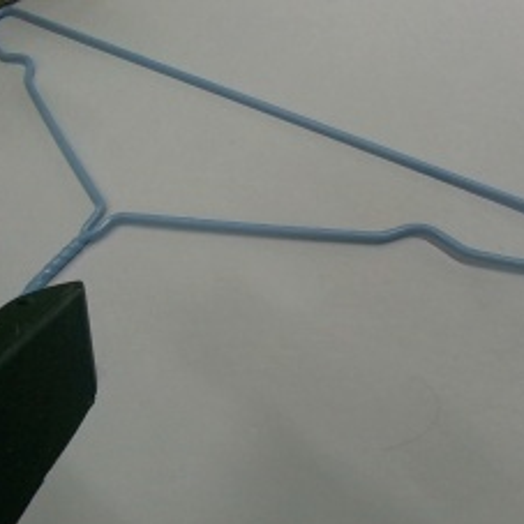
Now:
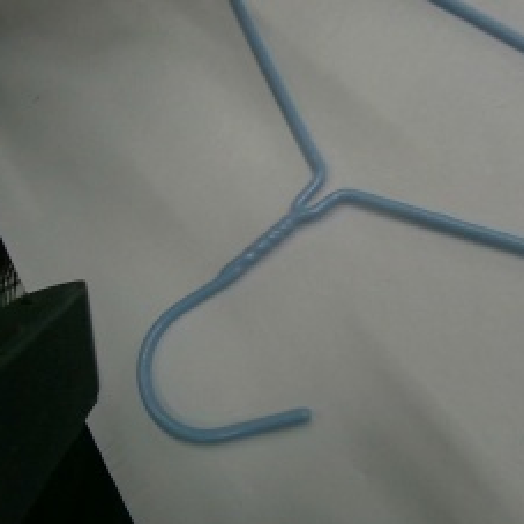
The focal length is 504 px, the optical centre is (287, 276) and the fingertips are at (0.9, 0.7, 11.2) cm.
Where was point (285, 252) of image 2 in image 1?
[76, 266]
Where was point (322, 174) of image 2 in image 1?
[102, 205]
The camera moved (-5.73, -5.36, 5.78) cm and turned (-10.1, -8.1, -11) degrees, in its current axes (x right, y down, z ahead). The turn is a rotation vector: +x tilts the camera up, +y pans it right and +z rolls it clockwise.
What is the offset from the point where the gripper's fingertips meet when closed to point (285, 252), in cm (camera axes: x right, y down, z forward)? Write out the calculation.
Same point in image 1: (76, 266)
Lens distortion: small
With the camera's turn undone = (76, 266) rotated by (10.1, 8.1, 11) degrees = (165, 146)
Shift in x = 165 - 285 = -120 px
Pixels from centre = 165 - 287 = -122 px
Depth = (focal length * move right - pixels from centre * move ahead) / shift = (504 * (-5.73) - (-122) * 5.78) / (-120) = (-2887.92 - (-705.16)) / (-120) = -2182.76 / (-120) = 18.2 cm
Right of the camera = (x - centre x) * depth / focal length = (285 - 287) * 18.2 / 504 = -0.1 cm
Down from the camera = (y - centre y) * depth / focal length = (252 - 276) * 18.2 / 504 = -0.9 cm
From the fingertips = (right, down, depth) - fingertips = (-0.1, -0.9, 18.2) - (0.9, 0.7, 11.2) = (-1.0, -1.6, 7.0) cm
Between the fingers? no
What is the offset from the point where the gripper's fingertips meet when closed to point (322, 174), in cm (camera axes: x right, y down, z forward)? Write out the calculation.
Same point in image 1: (102, 205)
Lens distortion: small
With the camera's turn undone = (102, 205) rotated by (10.1, 8.1, 11) degrees = (198, 88)
Shift in x = 198 - 322 = -124 px
Pixels from centre = 198 - 287 = -89 px
Depth = (focal length * move right - pixels from centre * move ahead) / shift = (504 * (-5.73) - (-89) * 5.78) / (-124) = (-2887.92 - (-514.42)) / (-124) = -2373.5 / (-124) = 19.1 cm
Right of the camera = (x - centre x) * depth / focal length = (322 - 287) * 19.1 / 504 = 1.3 cm
Down from the camera = (y - centre y) * depth / focal length = (174 - 276) * 19.1 / 504 = -3.9 cm
From the fingertips = (right, down, depth) - fingertips = (1.3, -3.9, 19.1) - (0.9, 0.7, 11.2) = (0.4, -4.6, 7.9) cm
Between the fingers? no
